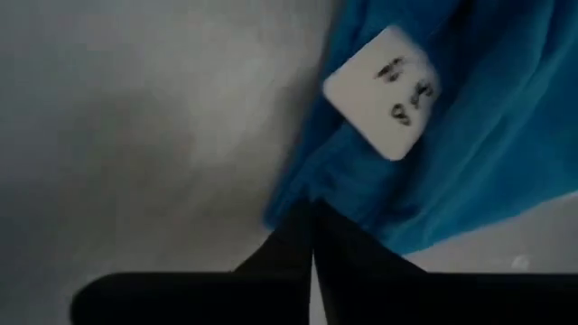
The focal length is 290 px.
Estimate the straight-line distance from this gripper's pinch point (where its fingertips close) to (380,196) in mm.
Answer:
30

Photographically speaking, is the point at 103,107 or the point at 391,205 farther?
the point at 391,205

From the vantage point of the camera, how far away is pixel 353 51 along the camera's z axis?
116 millimetres

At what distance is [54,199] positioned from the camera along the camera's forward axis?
0.278 feet

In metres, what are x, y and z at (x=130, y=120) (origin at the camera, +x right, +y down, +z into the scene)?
(-0.051, -0.014, 0.092)

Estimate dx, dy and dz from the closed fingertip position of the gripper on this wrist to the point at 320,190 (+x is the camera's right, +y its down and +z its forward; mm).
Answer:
(1, -9, 9)

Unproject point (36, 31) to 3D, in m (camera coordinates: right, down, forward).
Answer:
(-0.070, -0.037, 0.079)

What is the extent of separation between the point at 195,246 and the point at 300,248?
0.051 m

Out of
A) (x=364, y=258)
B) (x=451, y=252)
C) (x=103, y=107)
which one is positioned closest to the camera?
(x=364, y=258)

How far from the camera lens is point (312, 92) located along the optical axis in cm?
12.1

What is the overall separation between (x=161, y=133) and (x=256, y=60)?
43mm

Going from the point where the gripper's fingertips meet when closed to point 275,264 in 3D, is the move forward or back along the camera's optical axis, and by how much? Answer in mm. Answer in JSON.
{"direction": "back", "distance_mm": 48}

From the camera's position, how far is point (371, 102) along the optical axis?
10.7 centimetres

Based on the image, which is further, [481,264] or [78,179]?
[481,264]

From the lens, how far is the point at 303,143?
118 millimetres

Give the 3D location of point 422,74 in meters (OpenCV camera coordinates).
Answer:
(0.051, -0.035, 0.113)

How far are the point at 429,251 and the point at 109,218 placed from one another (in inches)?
6.11

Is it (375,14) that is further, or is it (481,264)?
(481,264)

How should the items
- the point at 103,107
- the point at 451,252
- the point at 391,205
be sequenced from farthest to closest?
1. the point at 451,252
2. the point at 391,205
3. the point at 103,107

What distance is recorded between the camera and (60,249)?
3.40 inches

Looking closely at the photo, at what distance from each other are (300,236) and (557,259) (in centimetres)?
27.7

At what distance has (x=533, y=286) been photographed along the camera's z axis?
3.5 cm

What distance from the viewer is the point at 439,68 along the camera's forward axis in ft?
0.381

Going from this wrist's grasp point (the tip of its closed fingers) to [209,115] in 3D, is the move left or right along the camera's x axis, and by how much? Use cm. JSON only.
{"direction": "left", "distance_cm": 3.9}

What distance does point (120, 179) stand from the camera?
0.092 meters

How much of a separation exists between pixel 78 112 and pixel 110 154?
15 millimetres

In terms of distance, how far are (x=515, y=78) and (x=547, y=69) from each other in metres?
0.019
